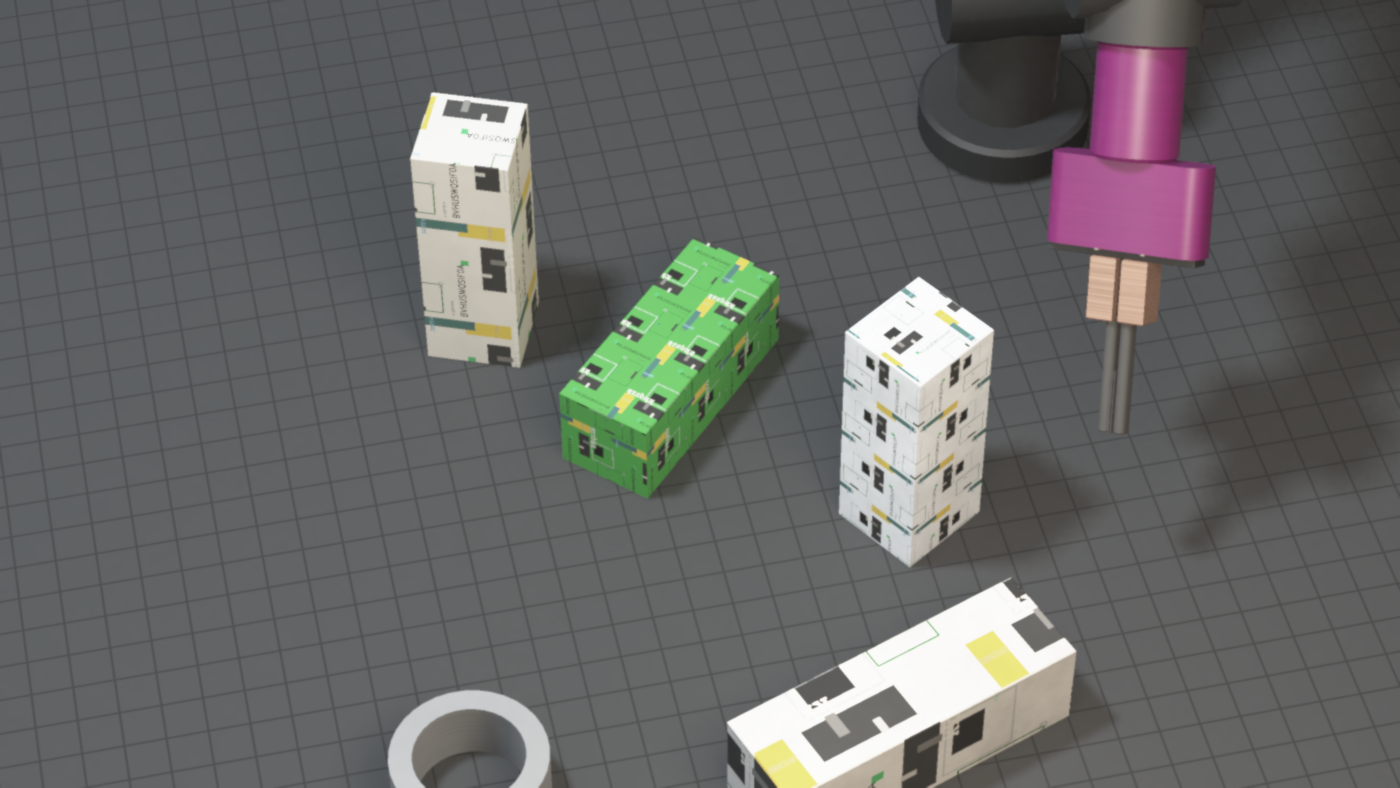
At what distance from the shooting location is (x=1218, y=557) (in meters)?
2.609

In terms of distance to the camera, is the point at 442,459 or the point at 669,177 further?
the point at 669,177

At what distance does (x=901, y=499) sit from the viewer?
2.560 metres

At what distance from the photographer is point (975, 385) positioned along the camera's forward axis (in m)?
2.520

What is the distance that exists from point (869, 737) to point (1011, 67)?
2.036 feet

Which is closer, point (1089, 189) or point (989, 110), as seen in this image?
point (1089, 189)

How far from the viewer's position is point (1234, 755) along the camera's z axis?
249.5 cm

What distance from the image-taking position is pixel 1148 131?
2.447m

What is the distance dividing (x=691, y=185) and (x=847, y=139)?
132 mm

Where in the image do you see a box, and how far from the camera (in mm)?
(914, 420), 2489 mm

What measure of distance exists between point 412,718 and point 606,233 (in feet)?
1.676

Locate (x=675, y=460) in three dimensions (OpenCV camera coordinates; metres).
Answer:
(-0.018, 0.048, 2.664)

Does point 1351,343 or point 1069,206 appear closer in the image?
point 1069,206

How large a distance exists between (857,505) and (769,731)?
24.7 cm

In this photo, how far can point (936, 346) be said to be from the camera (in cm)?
248.2

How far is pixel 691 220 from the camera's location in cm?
283.1

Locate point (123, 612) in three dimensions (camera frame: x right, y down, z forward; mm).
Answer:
(-403, 153, 2581)

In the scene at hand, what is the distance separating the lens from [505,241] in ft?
8.632
